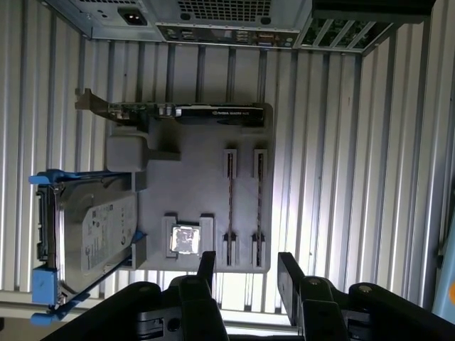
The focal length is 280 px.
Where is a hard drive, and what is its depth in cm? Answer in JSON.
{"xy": [87, 209], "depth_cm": 25.0}
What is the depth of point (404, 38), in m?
0.344
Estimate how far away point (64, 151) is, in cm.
36.8
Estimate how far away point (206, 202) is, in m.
0.354
